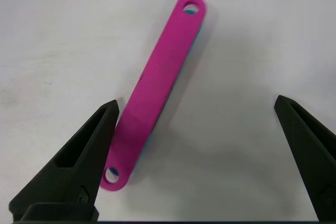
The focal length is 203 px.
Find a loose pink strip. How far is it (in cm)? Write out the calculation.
Position in the image: (157, 93)
Endpoints: (135, 86), (166, 100)
Apparent span = sqrt((166 - 135)^2 + (100 - 86)^2) = 34 px
Physical span ≈ 2.0 cm
Depth = focal length * physical span / apparent span = 203 * 2.0 / 34 = 11.9 cm
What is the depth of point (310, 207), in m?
0.12
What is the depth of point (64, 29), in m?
0.14
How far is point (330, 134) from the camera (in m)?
0.09
